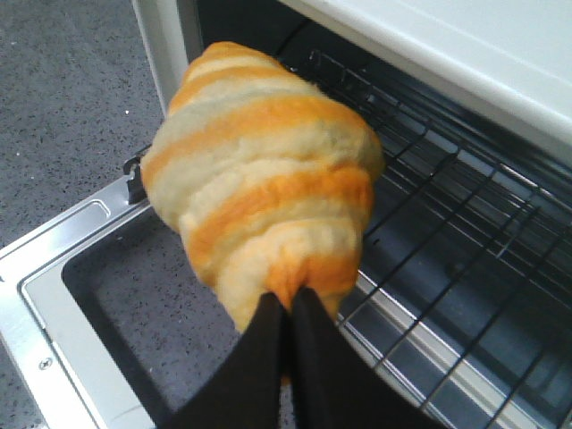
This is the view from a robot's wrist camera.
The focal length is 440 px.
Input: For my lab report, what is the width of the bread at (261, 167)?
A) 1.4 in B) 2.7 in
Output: B
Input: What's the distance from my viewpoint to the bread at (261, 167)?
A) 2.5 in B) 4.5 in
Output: B
